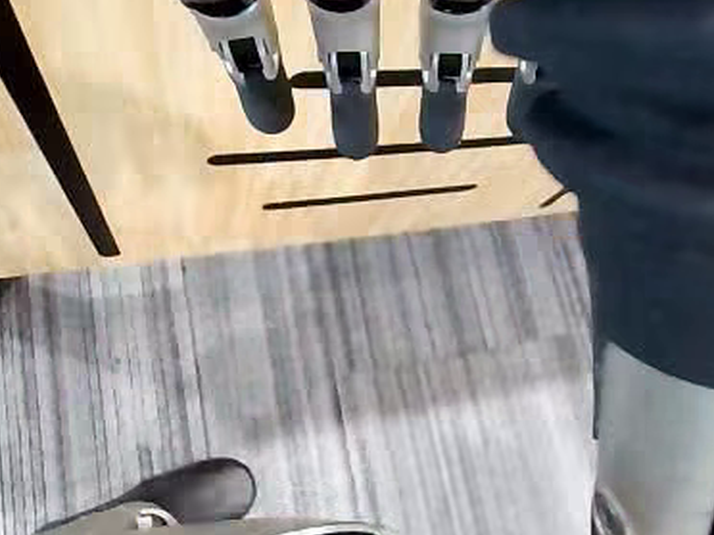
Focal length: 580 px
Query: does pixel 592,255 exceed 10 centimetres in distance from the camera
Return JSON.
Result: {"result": false}
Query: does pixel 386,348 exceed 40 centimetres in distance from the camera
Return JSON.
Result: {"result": true}
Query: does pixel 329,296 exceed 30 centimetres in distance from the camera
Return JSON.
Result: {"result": true}
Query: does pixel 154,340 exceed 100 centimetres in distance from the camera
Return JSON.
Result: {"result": false}
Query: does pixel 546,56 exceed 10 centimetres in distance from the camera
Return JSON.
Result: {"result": false}
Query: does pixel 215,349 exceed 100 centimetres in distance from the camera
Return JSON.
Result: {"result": false}
